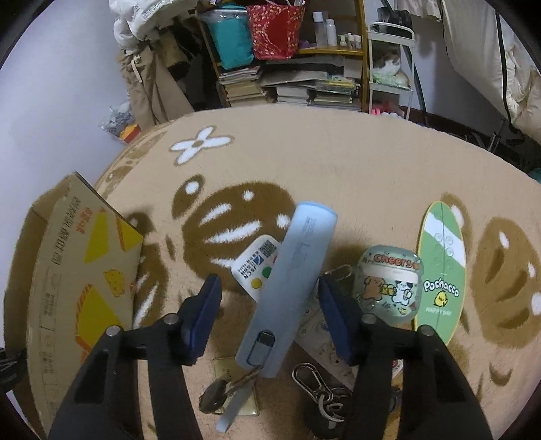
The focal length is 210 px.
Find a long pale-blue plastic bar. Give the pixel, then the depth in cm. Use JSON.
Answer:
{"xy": [298, 271], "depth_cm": 11.4}

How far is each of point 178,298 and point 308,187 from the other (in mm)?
161

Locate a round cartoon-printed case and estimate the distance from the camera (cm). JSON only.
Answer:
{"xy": [389, 284], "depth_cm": 12.0}

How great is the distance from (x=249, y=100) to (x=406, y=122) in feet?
2.768

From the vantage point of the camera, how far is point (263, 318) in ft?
0.357

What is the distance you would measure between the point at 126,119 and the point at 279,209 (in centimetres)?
111.7

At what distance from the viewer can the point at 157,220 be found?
8.36 inches

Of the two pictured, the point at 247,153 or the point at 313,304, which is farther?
the point at 247,153

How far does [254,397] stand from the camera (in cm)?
11.2

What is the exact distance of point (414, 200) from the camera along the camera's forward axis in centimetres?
17.3

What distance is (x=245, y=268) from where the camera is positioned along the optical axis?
151 mm

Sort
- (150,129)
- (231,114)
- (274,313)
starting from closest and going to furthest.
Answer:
(274,313), (231,114), (150,129)

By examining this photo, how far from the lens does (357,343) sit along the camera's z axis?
6.4cm

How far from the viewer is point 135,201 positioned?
0.243 m

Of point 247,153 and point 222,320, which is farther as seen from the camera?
point 247,153

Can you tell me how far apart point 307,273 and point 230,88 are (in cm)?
102.3

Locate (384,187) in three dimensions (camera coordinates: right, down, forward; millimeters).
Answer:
(118, -39, 188)

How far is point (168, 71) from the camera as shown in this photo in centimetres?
72.6

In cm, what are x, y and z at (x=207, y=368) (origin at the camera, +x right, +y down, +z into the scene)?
(-4.8, 11.1, 12.9)

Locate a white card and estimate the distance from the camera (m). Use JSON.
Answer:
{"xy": [255, 267], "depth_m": 0.149}
